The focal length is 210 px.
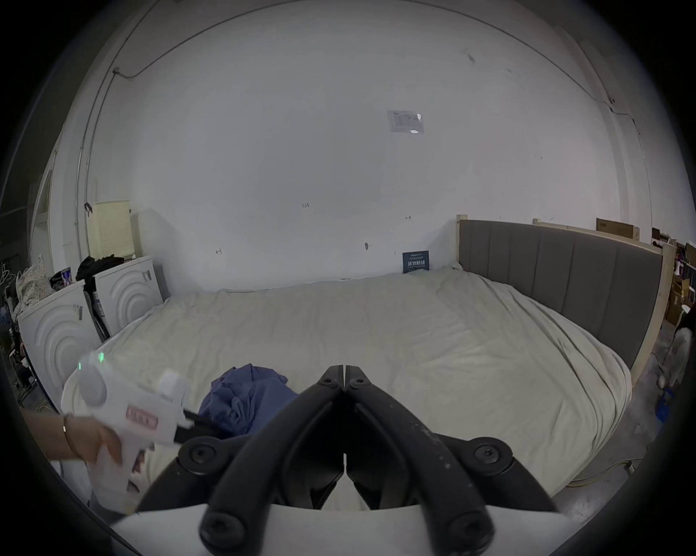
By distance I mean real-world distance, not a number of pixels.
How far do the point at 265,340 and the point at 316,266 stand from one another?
27.58 inches

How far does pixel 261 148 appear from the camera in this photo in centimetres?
103.1

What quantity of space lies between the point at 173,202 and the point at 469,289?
191.5cm

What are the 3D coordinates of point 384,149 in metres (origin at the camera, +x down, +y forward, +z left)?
(-0.776, 1.070, -0.219)

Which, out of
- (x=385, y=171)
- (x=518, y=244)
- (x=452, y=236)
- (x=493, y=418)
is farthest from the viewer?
(x=452, y=236)

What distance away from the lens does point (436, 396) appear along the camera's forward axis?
1.133 feet

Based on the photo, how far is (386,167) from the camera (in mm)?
1100

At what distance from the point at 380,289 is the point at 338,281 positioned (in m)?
0.30

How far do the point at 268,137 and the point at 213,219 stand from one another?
25.13 inches

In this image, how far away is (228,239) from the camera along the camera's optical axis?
117.5cm

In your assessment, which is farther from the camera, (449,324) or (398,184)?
(398,184)

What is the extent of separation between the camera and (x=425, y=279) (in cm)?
101.0

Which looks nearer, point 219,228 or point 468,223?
point 468,223

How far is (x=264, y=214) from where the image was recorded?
3.763 feet

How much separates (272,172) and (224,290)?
78.6 centimetres

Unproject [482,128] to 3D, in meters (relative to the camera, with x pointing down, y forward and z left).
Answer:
(-1.078, 1.006, -0.962)

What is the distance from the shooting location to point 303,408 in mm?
68

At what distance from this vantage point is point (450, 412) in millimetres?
301

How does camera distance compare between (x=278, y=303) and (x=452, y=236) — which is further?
(x=452, y=236)

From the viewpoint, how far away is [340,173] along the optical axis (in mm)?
1104

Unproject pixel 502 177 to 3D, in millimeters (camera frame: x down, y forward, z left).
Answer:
(-735, 1105, -1125)

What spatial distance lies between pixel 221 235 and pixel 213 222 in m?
0.11

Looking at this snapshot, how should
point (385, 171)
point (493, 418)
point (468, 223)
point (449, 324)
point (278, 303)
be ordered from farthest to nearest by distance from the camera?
point (385, 171) → point (468, 223) → point (278, 303) → point (449, 324) → point (493, 418)
